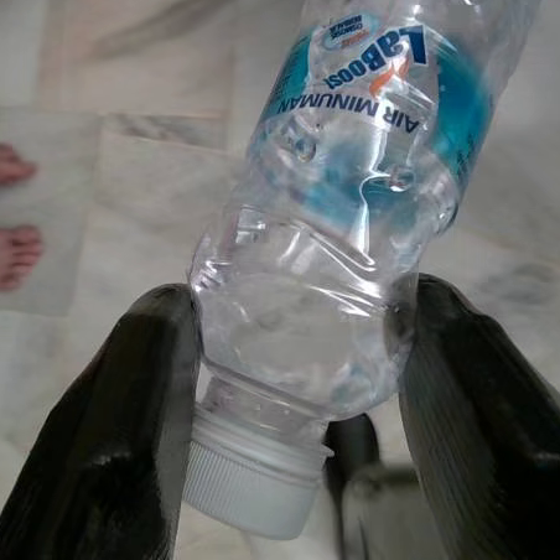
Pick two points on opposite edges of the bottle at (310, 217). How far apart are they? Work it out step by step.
Physical span ≈ 4.0 cm
Endpoints: (234, 190), (419, 258)
Span in the image = √((419 − 234)² + (258 − 190)²) = 197 px
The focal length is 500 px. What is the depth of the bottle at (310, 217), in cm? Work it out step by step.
Depth = focal length × physical span / span in the image = 500 × 4.0 / 197 = 10.2 cm
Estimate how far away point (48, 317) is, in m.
0.746
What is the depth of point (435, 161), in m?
0.096
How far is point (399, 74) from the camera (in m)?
0.096
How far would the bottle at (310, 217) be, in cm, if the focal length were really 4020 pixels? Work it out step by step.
Depth = focal length × physical span / span in the image = 4020 × 4.0 / 197 = 81.6 cm
